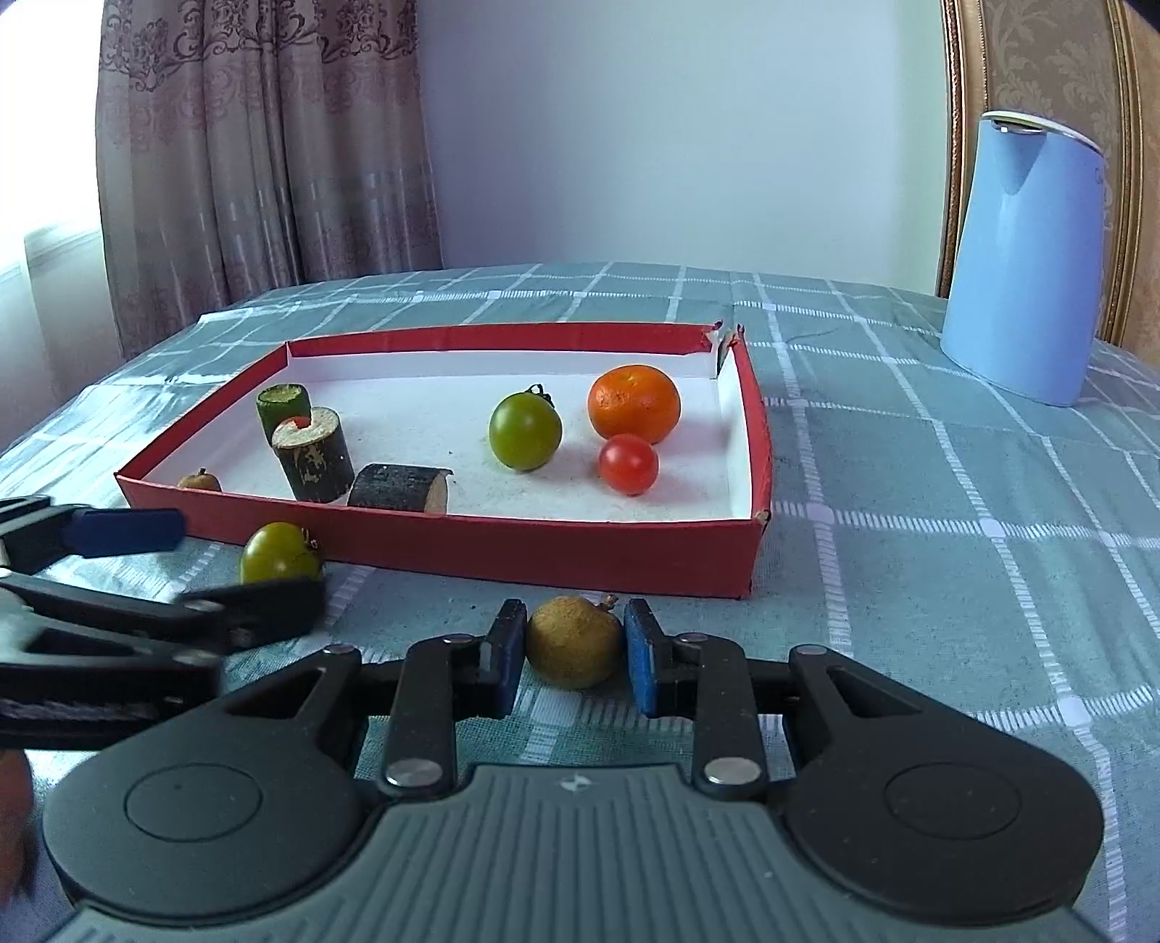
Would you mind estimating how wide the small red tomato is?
1 in
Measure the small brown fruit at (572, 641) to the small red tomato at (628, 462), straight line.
4 in
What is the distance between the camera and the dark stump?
9 in
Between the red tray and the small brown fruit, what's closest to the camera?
the small brown fruit
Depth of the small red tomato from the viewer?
9 in
